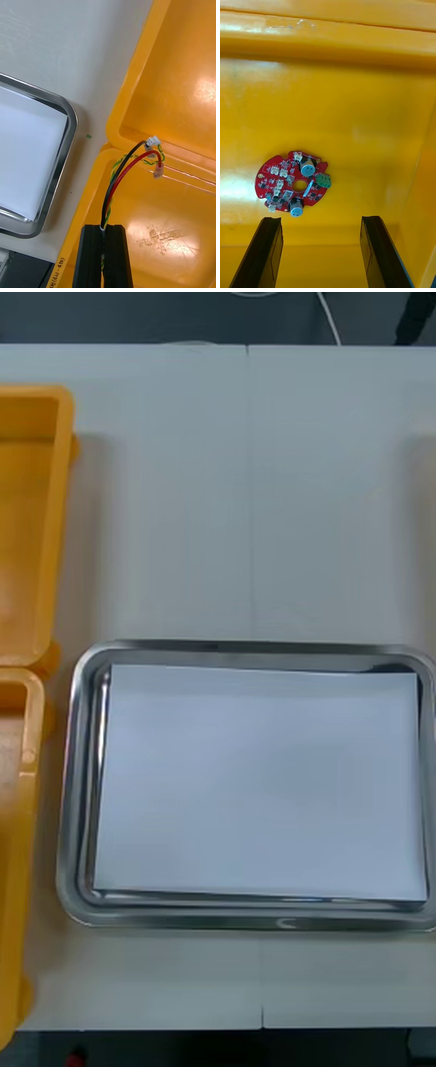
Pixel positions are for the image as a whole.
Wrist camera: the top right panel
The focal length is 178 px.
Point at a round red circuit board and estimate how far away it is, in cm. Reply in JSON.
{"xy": [294, 187], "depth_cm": 22.6}
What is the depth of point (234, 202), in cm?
23.5
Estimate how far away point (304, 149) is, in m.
0.214
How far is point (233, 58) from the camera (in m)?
0.173
